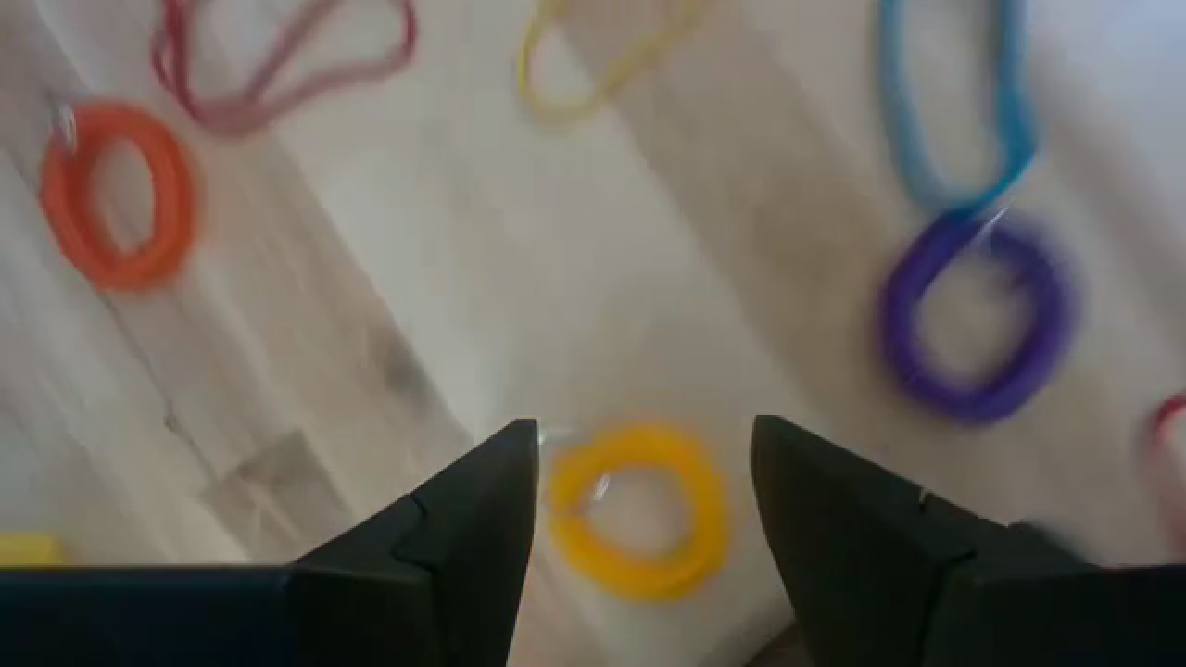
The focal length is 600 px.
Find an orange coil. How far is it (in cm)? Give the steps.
Position in the image: (134, 269)
Endpoints: (117, 104), (117, 288)
Size in pixels = 288 - 104 = 184 px
True size ≈ 5.7 cm
Depth = focal length × true size / size in pixels = 600 × 5.7 / 184 = 18.6 cm
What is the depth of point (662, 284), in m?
0.172
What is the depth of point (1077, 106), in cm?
16.1
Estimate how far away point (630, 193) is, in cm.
17.2
